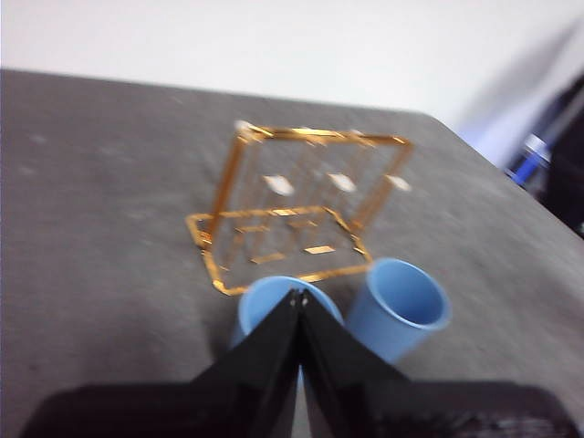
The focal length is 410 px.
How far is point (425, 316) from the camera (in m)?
0.411
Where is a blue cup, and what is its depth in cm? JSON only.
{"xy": [402, 306], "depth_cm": 44.0}
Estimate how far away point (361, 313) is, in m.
0.399
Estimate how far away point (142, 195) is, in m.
0.534
